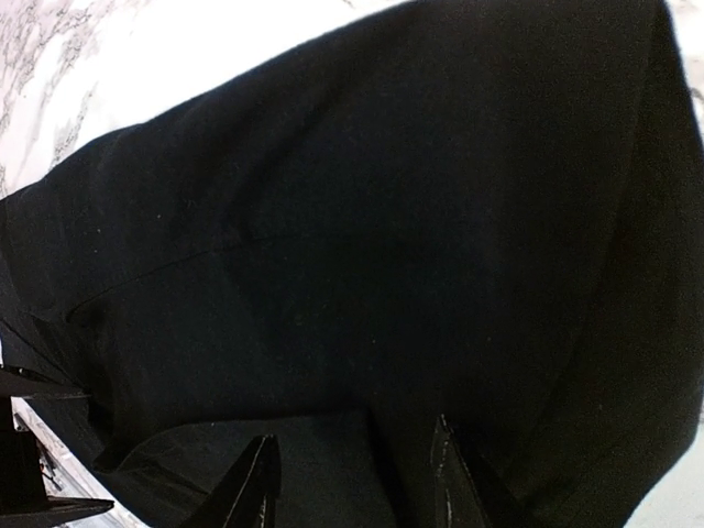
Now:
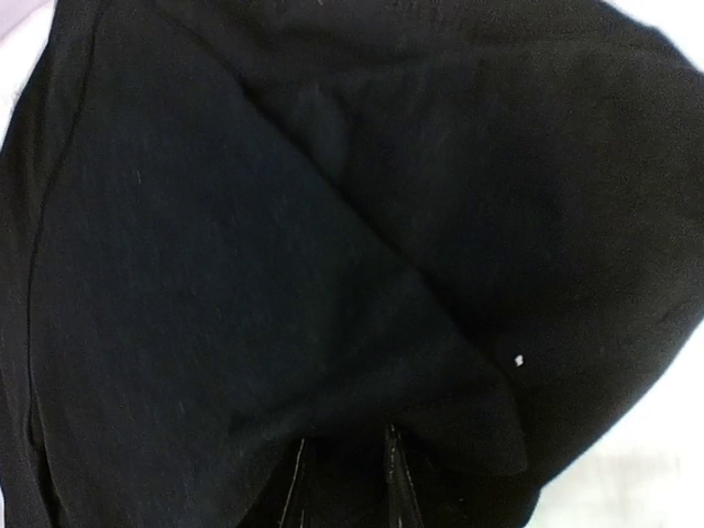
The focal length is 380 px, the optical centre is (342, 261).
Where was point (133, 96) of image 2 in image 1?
out of view
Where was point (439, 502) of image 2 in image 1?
on the gripper
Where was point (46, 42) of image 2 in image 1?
out of view
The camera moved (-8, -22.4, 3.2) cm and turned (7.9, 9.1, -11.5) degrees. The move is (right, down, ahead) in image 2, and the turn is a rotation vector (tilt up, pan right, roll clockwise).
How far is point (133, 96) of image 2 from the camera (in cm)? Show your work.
Match in image 1: out of view, so can't triangulate
Depth by eye: about 13.9 cm
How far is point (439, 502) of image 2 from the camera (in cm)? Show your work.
Match in image 1: it moves with the camera, so can't triangulate
Depth by eye: about 6.2 cm
